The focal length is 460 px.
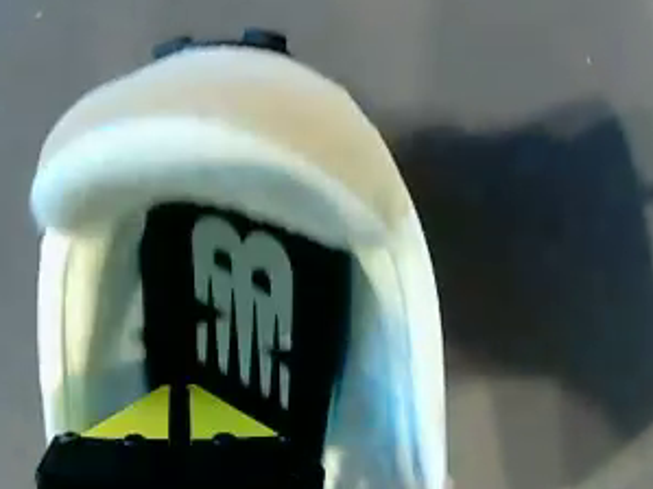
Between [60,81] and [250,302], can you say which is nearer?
[250,302]

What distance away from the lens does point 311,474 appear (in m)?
0.077

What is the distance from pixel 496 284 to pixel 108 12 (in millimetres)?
187

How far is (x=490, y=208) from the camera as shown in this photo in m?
0.173

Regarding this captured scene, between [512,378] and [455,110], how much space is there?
111 mm

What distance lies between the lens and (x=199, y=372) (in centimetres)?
12.7

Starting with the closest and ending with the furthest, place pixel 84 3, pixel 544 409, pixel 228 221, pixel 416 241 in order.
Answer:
pixel 416 241, pixel 228 221, pixel 84 3, pixel 544 409

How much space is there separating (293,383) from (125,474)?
6.6 cm

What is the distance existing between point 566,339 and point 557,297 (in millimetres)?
21

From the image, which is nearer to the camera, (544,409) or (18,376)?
(18,376)

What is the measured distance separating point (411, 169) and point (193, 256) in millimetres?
88

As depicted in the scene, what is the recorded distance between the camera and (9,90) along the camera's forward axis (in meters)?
0.148

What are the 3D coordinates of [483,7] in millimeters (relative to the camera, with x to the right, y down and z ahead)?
(70, -91, 163)

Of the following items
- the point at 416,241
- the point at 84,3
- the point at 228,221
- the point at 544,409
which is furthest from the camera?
the point at 544,409

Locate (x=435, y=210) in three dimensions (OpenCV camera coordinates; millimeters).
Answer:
(42, -12, 171)

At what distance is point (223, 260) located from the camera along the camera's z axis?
12.2 centimetres

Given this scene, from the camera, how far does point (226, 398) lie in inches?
5.09

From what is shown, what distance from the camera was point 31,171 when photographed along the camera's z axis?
153 millimetres

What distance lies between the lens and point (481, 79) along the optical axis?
16.6 centimetres

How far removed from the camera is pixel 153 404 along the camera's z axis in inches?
3.66

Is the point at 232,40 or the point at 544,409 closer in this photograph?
the point at 232,40

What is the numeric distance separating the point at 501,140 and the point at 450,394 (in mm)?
101

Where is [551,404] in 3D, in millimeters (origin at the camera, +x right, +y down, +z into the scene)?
(110, 73, 188)
